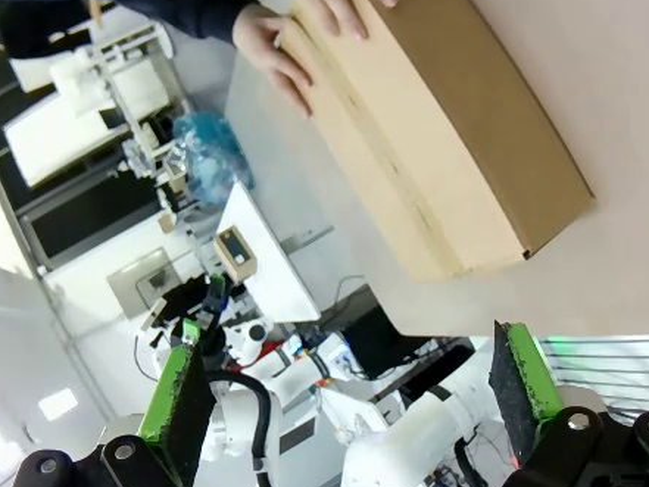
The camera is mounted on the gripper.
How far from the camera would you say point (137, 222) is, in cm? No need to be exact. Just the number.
525
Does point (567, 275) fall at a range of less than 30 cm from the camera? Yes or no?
no
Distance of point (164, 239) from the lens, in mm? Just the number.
5334
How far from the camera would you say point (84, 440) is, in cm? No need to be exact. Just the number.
399
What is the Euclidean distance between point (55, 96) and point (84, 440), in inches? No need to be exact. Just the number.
126
